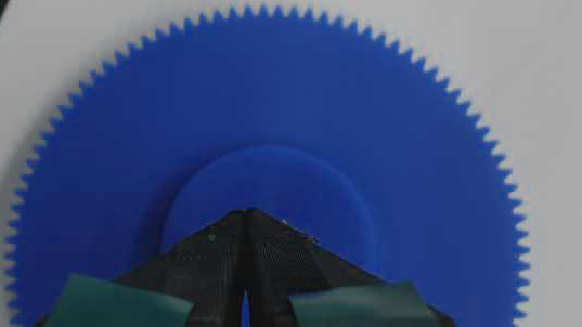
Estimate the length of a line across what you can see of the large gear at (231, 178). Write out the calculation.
Actual span ≈ 12.9 cm
Edges: (30, 162), (519, 202)
Apparent span = sqrt((519 - 30)^2 + (202 - 162)^2) = 491 px
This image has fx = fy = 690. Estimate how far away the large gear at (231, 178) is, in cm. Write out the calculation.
Distance from the camera = focal length * actual span / apparent span = 690 * 12.9 / 491 = 18.1 cm
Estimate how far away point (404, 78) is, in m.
0.184
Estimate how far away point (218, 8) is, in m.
0.211
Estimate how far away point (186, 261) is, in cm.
10.7
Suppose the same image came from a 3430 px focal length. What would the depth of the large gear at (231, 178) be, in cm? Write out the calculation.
Distance from the camera = focal length * actual span / apparent span = 3430 * 12.9 / 491 = 90.1 cm
